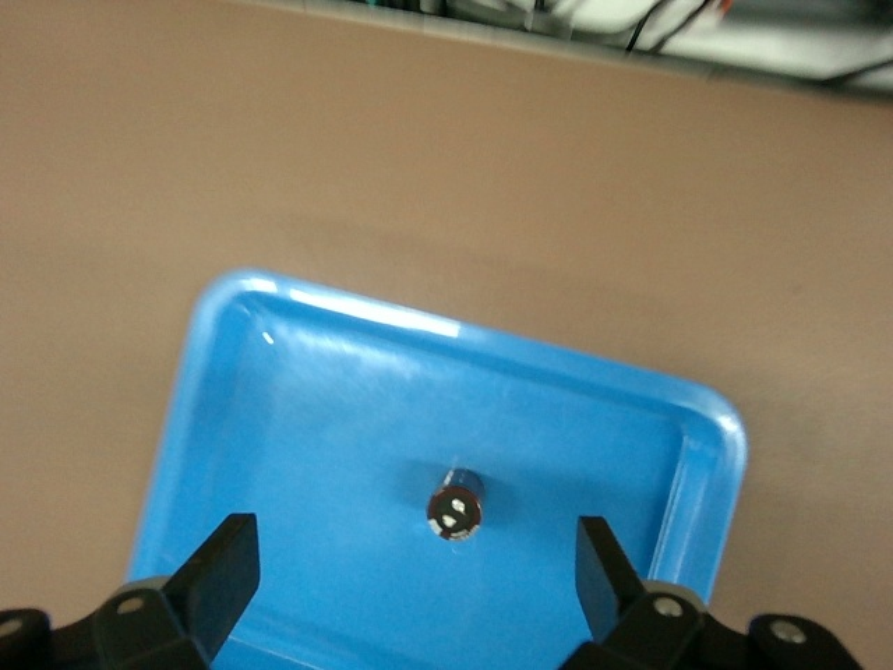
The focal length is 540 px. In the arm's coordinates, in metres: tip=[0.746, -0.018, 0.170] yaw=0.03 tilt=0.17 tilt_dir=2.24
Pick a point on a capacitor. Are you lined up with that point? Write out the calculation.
Capacitor: pixel (455, 504)
Where the gripper would land: (463, 456)
Error right in the picture ≈ -0.001 m
Error up in the picture ≈ -0.017 m
Picture right, in the arm's axes = (cos(yaw), sin(yaw)) = (cos(0.03), sin(0.03)) = (1.000, 0.030)
Picture up, in the arm's axes = (-sin(yaw), cos(yaw)) = (-0.030, 1.000)
Move = error right · picture right + error up · picture up = -0.001 · (1.000, 0.030) + (-0.017) · (-0.030, 1.000) = (0.000, -0.017) m
New position = tip + move = (0.746, -0.018) + (0.000, -0.017) = (0.746, -0.035) m
Distance to move = √(0.000² + (-0.017)²) = 0.017 m
Lined up (within 0.02 m)? 0.017 < 0.02, so yes
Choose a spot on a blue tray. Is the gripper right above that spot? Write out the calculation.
Blue tray: pixel (209, 405)
Where the gripper would land: (463, 456)
Error right in the picture ≈ -0.159 m
Error up in the picture ≈ 0.034 m
Picture right, in the arm's axes = (cos(yaw), sin(yaw)) = (cos(0.03), sin(0.03)) = (1.000, 0.030)
Picture up, in the arm's axes = (-sin(yaw), cos(yaw)) = (-0.030, 1.000)
Move = error right · picture right + error up · picture up = -0.159 · (1.000, 0.030) + 0.034 · (-0.030, 1.000) = (-0.160, 0.029) m
New position = tip + move = (0.746, -0.018) + (-0.160, 0.029) = (0.586, 0.011) m
Distance to move = √((-0.160)² + 0.029²) = 0.163 m
Lined up (within 0.02 m)? 0.163 ≥ 0.02, so no
